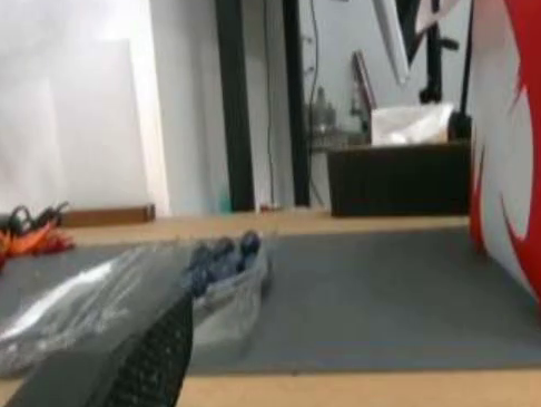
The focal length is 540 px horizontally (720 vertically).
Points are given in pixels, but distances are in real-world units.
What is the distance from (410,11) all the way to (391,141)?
2.175ft

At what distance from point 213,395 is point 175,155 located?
2.613 ft

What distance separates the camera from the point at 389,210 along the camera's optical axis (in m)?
0.79

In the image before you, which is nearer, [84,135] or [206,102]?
[84,135]

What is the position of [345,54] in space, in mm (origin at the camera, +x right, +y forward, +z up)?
(403, 2882, 580)

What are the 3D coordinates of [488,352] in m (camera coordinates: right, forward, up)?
(0.128, 0.298, -0.066)

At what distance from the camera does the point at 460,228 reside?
654 millimetres

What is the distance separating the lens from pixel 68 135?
103.6 cm

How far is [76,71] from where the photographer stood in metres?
1.01

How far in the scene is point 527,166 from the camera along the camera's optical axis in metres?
0.35

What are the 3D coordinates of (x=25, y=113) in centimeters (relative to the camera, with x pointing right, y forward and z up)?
(-43.5, 109.7, 11.7)

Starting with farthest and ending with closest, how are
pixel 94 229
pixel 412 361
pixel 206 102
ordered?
pixel 206 102, pixel 94 229, pixel 412 361

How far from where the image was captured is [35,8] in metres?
1.07

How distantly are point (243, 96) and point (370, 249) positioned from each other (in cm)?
58.6

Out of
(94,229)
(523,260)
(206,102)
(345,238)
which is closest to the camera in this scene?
(523,260)

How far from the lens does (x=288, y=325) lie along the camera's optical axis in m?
0.39

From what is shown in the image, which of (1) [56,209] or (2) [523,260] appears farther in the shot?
(1) [56,209]

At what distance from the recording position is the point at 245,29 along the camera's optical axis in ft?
4.03

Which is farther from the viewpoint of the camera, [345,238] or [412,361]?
[345,238]

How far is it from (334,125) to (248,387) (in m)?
1.95

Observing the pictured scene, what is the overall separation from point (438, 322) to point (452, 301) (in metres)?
0.04

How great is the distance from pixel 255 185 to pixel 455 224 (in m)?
0.66

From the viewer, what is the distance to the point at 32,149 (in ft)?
3.62
